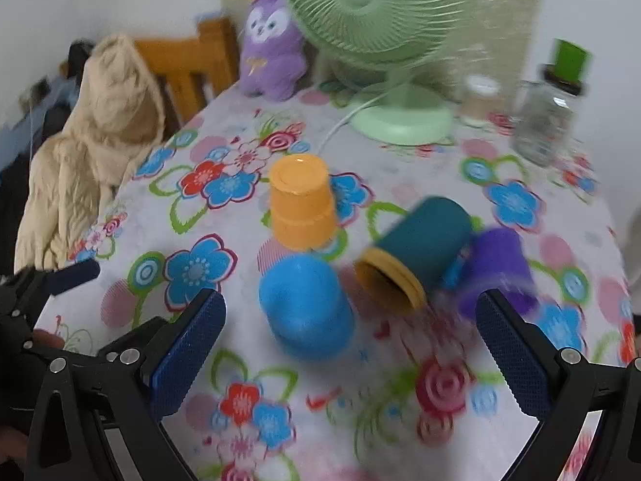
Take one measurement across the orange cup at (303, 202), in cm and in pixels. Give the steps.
Actual span ≈ 6.0 cm
Edge pixels: (269, 207), (335, 198)
Apparent span = √((335 - 269)² + (207 - 198)²) = 67 px
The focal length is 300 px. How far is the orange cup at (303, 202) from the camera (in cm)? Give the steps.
Depth = focal length × actual span / apparent span = 300 × 6.0 / 67 = 26.9 cm
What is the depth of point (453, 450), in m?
0.165
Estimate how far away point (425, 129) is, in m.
0.412
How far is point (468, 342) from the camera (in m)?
0.228
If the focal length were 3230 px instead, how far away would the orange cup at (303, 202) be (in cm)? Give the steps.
Depth = focal length × actual span / apparent span = 3230 × 6.0 / 67 = 289.3 cm
